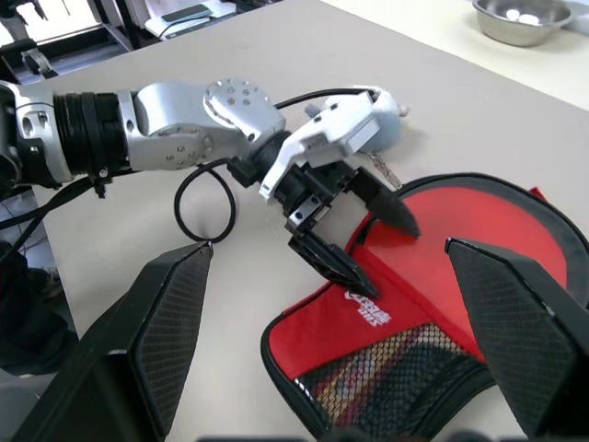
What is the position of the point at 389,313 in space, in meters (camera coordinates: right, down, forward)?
(0.074, 0.069, 0.267)

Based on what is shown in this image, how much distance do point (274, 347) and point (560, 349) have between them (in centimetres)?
21.8

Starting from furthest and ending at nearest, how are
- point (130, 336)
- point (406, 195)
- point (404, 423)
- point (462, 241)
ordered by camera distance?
1. point (406, 195)
2. point (404, 423)
3. point (462, 241)
4. point (130, 336)

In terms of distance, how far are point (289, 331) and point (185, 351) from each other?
194 millimetres

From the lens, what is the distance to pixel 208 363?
11.06 inches

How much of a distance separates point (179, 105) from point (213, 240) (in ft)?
0.447

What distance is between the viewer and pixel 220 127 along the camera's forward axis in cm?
27.0

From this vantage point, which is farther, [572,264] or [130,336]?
[572,264]

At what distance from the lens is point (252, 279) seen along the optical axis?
0.323 m

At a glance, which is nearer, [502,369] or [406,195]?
[502,369]

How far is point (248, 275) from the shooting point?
1.069 ft

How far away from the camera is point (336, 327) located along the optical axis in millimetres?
265

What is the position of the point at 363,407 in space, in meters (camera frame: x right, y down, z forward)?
(0.048, 0.121, 0.233)

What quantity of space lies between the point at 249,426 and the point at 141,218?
225 mm

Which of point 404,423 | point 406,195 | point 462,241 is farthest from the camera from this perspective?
point 406,195

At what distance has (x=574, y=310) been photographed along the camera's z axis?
65 millimetres

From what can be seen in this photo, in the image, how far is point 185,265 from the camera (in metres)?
0.084

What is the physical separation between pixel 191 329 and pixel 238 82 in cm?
24.6

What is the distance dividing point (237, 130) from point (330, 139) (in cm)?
8.0

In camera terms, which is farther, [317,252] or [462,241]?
[317,252]

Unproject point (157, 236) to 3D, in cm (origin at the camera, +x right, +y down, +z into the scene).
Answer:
(-13.0, 1.5, 35.6)

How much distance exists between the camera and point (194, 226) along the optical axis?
36.2 cm

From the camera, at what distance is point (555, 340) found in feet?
0.204
